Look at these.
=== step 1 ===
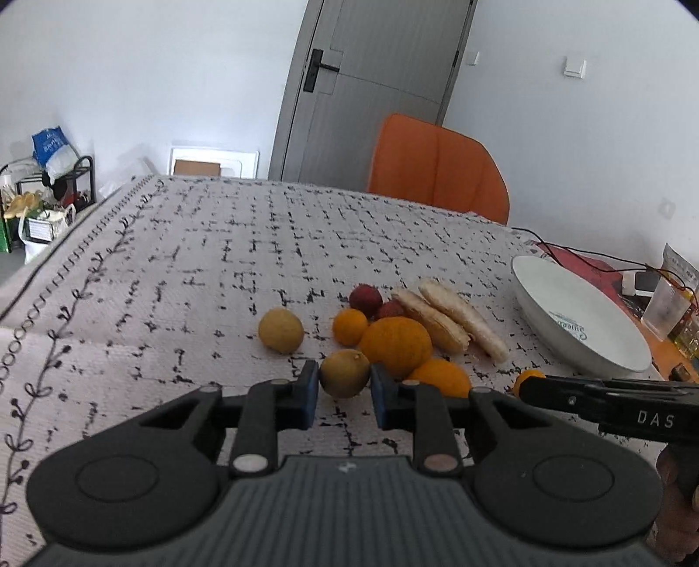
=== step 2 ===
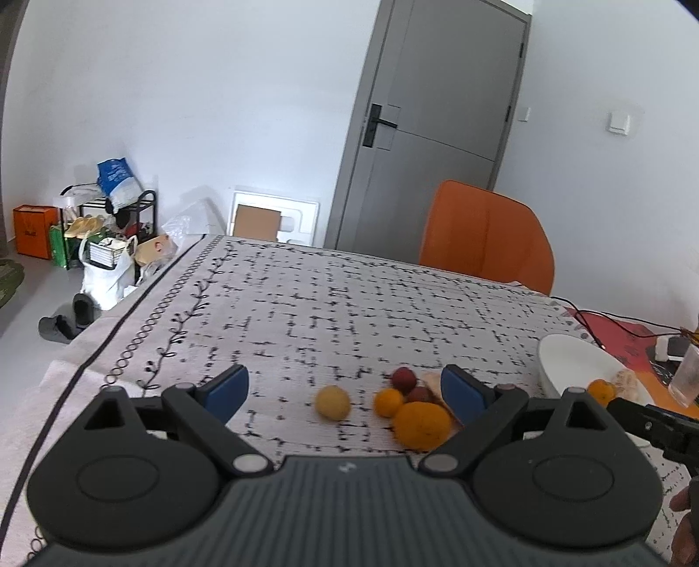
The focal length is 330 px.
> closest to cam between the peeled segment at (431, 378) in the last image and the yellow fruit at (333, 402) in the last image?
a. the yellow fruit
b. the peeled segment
a
